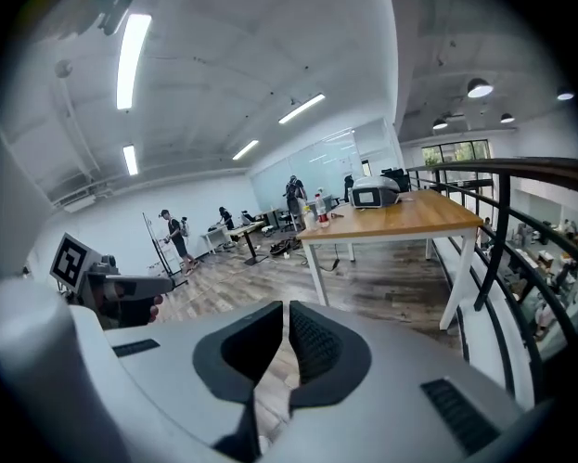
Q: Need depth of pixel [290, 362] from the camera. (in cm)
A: 76.9 centimeters
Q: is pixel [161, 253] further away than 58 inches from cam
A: yes
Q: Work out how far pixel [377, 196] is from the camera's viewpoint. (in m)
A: 0.929 meters
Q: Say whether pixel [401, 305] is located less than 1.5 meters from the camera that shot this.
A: yes
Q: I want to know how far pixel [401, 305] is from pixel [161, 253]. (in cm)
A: 506.8 centimeters
